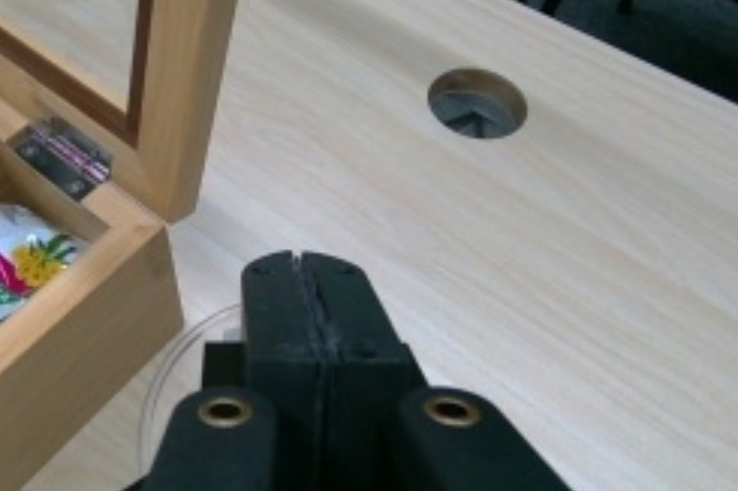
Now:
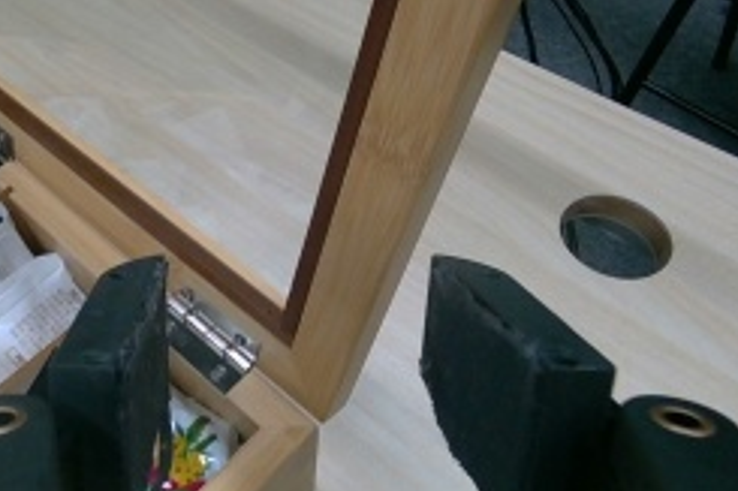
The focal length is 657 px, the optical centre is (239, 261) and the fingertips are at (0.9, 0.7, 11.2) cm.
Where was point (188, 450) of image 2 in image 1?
[47, 260]
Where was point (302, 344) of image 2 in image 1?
[145, 142]
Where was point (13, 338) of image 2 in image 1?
out of view
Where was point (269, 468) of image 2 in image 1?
[117, 260]
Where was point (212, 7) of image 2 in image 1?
out of view
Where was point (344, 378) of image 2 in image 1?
[186, 177]
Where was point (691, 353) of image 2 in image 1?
[535, 200]
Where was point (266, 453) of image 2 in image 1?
[114, 247]
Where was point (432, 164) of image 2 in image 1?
out of view
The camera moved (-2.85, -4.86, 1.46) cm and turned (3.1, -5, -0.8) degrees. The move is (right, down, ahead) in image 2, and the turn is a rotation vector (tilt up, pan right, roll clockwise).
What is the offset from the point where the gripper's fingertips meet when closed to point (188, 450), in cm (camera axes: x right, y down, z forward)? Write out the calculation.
In image 1: (47, 260)
Lens distortion: small
Without the rotation = (47, 260) rotated by (-3.1, 5, 0.8) degrees = (107, 293)
Shift in y = 293 − 450 = -157 px
Pixels from centre = 293 − 261 = 32 px
Depth = (focal length × move down − pixels from centre × move ahead) / shift = (657 × (-4.86) − 32 × 1.46) / (-157) = (-3193.02 − 46.72) / (-157) = -3239.74 / (-157) = 20.6 cm
Right of the camera = (x − centre x) × depth / focal length = (188 − 239) × 20.6 / 657 = -1.6 cm
Down from the camera = (y − centre y) × depth / focal length = (450 − 261) × 20.6 / 657 = 5.9 cm
Offset = (right, down, depth) − fingertips = (-1.6, 5.9, 20.6) − (0.9, 0.7, 11.2) = (-2.5, 5.2, 9.4) cm
Would closing now pinch that exact spot? no
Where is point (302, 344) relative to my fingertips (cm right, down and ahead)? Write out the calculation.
In image 1: (145, 142)
Lens distortion: small
Without the rotation = (145, 142) rotated by (-3.1, 5, 0.8) degrees = (205, 178)
Shift in y = 178 − 344 = -166 px
Pixels from centre = 178 − 261 = -83 px
Depth = (focal length × move down − pixels from centre × move ahead) / shift = (657 × (-4.86) − (-83) × 1.46) / (-166) = (-3193.02 − (-121.18)) / (-166) = -3071.84 / (-166) = 18.5 cm
Right of the camera = (x − centre x) × depth / focal length = (302 − 239) × 18.5 / 657 = 1.8 cm
Down from the camera = (y − centre y) × depth / focal length = (344 − 261) × 18.5 / 657 = 2.3 cm
Offset = (right, down, depth) − fingertips = (1.8, 2.3, 18.5) − (0.9, 0.7, 11.2) = (0.9, 1.6, 7.3) cm
Would closing now pinch that exact spot? no
